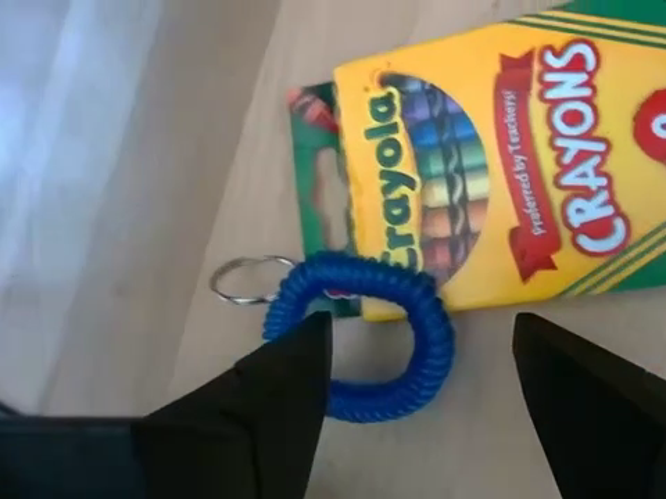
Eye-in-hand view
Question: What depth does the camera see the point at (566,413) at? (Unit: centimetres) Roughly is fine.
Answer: around 8 centimetres

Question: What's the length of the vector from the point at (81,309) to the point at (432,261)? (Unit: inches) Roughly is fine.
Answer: around 5 inches

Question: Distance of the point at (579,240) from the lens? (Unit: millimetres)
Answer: around 98 millimetres

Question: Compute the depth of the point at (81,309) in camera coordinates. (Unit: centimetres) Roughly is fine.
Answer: around 17 centimetres

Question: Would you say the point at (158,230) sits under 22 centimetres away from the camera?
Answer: yep

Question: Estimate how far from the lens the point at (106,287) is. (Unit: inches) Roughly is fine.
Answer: around 6 inches

